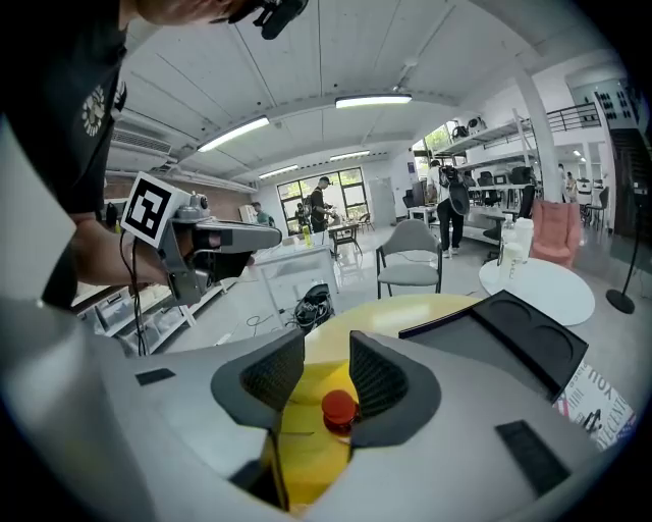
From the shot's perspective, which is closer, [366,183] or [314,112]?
[314,112]

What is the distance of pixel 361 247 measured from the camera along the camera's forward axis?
12.338 feet

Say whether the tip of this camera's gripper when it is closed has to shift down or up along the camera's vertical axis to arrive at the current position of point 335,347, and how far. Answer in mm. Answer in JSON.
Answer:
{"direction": "down", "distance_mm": 145}

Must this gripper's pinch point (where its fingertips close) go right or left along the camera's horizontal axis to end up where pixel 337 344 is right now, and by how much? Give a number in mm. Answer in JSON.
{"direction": "right", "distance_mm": 30}

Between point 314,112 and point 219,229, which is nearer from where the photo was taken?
point 219,229

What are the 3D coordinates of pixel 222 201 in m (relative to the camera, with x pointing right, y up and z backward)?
(-3.090, 1.614, -3.924)

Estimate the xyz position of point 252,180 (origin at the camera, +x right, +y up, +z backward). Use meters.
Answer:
(-2.556, 2.554, -4.665)

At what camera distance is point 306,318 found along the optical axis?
1.438 metres

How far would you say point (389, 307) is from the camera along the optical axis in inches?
15.64

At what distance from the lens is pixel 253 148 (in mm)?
2950

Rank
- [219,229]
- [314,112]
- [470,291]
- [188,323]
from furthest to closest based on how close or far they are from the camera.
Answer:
[314,112], [188,323], [470,291], [219,229]

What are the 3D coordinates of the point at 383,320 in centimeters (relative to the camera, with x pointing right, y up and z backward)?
(14.0, -16.1, -35.8)

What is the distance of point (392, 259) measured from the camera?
2.609m

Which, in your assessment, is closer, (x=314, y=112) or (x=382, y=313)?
(x=382, y=313)

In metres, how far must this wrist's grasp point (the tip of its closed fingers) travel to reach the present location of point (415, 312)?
0.354

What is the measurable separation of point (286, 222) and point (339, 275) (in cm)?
331.6

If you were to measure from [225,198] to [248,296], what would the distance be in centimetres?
346.9

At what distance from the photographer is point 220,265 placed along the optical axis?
0.199 m

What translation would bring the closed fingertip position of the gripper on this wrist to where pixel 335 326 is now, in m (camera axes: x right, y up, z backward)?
(0.028, -0.124, -0.262)

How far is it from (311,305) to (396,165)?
5662mm

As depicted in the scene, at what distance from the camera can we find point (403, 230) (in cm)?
129.0

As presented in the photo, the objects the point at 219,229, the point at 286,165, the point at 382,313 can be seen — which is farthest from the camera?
the point at 286,165

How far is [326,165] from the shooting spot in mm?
4729

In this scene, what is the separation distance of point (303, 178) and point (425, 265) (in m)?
4.779

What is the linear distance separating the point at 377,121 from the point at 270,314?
14.093ft

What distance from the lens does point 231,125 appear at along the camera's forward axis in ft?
6.139

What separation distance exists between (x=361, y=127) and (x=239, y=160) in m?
3.130
